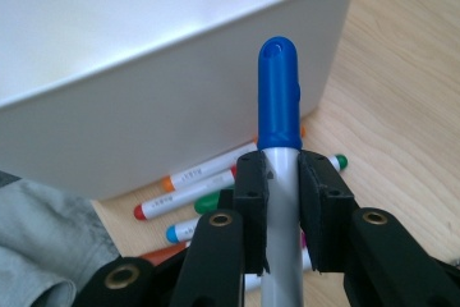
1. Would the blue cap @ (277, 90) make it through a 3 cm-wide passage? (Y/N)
Y
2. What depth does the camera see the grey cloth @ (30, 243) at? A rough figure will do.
approx. 27 cm
